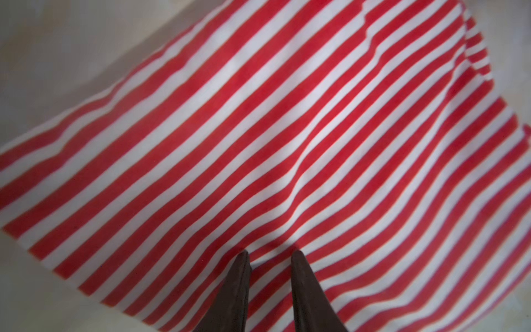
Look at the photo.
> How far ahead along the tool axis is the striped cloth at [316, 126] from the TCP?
The striped cloth: 2 cm.
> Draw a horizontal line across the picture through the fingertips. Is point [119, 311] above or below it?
Point [119, 311] appears below the fingertips in the picture.
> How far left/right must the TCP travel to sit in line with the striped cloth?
Just about 2 cm right.
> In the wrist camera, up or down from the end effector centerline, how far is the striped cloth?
Moving 6 cm up aligns it.
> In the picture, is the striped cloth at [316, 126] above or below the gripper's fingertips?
The striped cloth at [316, 126] appears above the gripper's fingertips in the picture.
